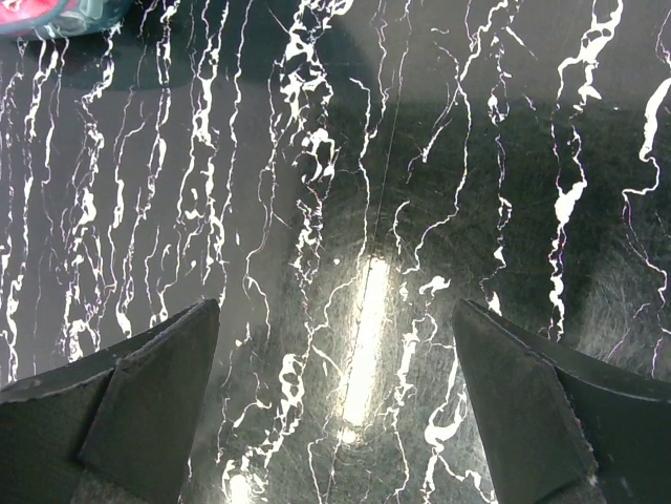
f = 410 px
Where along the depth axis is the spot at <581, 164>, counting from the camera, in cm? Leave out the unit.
25.9

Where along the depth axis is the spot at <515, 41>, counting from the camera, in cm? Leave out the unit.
27.4

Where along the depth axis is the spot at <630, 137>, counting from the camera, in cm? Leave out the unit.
24.7

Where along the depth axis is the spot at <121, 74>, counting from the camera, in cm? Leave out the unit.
44.4

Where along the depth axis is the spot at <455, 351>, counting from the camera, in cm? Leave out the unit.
29.4

